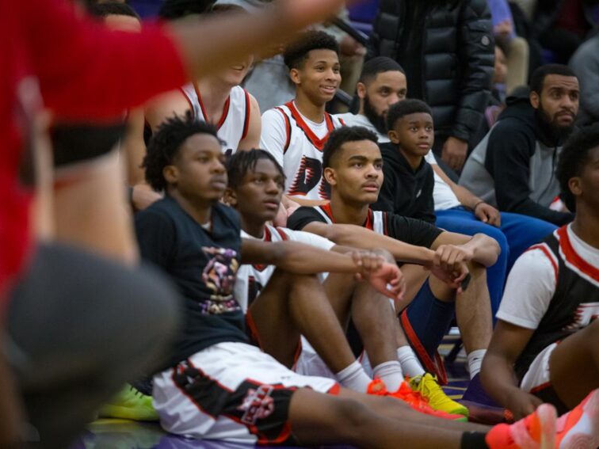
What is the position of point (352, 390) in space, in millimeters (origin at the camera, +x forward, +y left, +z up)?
(6828, -191, -600)

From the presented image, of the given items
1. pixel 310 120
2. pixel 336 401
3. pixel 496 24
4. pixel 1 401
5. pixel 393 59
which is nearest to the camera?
pixel 1 401

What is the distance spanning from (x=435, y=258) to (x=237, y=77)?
1339 millimetres

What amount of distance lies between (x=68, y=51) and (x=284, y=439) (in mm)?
3722

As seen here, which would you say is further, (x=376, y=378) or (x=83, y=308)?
(x=376, y=378)

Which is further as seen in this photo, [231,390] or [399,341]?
[399,341]

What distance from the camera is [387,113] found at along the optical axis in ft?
33.3

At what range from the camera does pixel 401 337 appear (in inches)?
331

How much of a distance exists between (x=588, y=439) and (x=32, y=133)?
3.87 m

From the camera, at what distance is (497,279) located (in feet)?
31.0

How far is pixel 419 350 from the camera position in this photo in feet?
28.5

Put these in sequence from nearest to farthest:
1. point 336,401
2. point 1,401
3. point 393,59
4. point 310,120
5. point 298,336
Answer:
point 1,401 → point 336,401 → point 298,336 → point 310,120 → point 393,59

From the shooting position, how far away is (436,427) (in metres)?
6.15

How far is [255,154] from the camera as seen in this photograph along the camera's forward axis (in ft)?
25.0

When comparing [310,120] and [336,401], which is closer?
[336,401]

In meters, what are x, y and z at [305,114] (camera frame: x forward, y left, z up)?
(9.87, -0.03, 0.58)

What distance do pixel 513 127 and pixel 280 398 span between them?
529 centimetres

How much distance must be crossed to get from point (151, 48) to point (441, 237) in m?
5.92

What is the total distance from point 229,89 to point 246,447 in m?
2.62

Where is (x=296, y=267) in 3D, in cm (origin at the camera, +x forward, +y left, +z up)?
(699, 1, -16)

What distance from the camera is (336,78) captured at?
33.3ft

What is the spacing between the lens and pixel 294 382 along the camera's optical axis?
6.35m

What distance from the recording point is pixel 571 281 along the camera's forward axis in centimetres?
689
